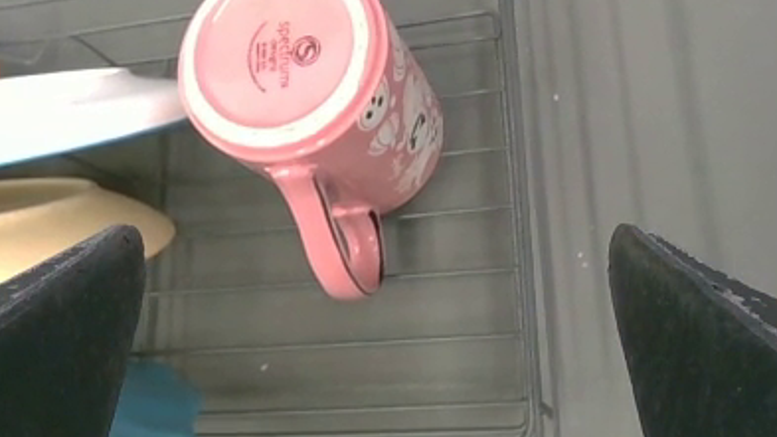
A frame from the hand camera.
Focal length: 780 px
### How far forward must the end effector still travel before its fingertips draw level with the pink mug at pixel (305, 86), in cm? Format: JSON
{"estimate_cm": 11.9}

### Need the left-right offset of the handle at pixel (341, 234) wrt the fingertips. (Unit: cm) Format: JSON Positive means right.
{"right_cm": -1.9}

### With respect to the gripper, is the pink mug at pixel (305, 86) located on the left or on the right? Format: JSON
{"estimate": "left"}

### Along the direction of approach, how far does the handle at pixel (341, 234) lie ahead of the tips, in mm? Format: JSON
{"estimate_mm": 98}

